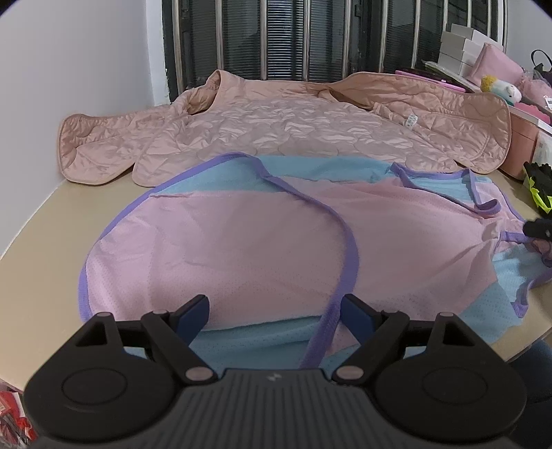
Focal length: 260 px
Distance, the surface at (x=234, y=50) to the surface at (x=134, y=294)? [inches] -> approx 31.3 inches
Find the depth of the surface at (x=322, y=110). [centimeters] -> Maybe 57.2 centimeters.
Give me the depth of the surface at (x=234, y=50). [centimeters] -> Looks like 65.6 centimeters.
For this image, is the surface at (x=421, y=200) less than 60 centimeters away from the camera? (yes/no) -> yes
